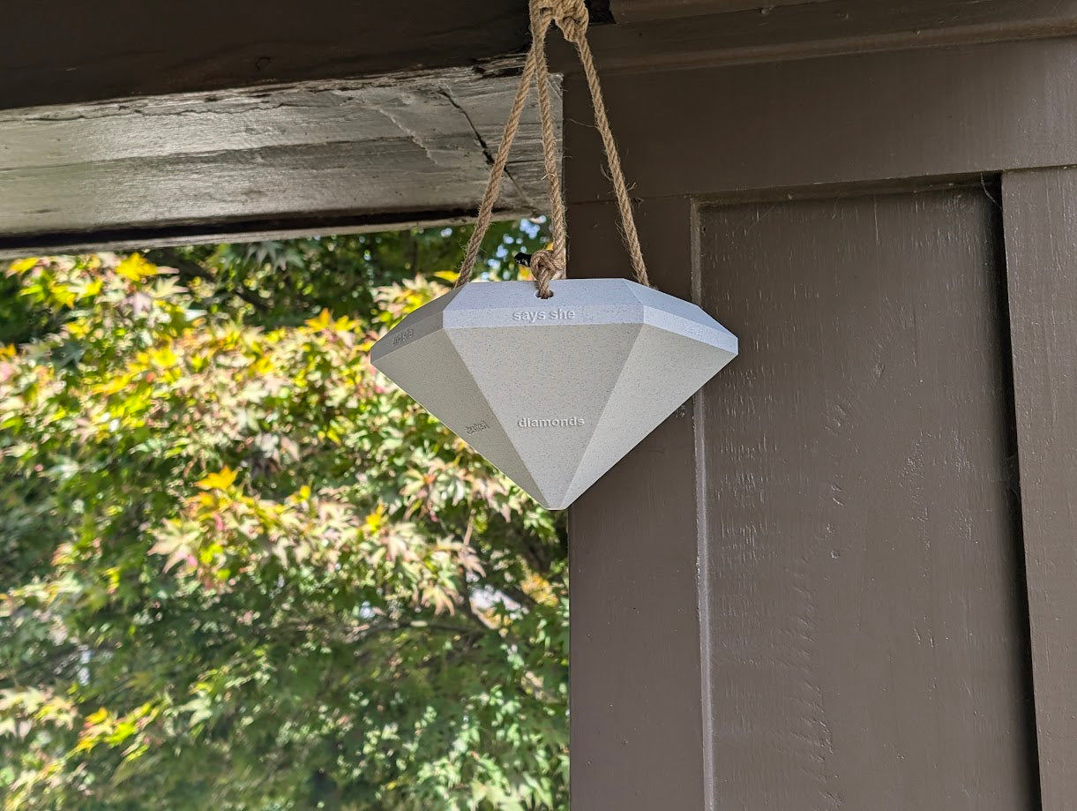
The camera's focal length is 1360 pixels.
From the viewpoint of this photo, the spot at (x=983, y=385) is 777 millimetres away.
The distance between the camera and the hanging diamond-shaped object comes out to 692 millimetres.
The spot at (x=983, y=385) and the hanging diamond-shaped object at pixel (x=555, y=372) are 260 millimetres apart.
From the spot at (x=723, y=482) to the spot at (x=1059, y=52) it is 314 millimetres.
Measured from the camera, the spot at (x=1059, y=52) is 783 millimetres away.
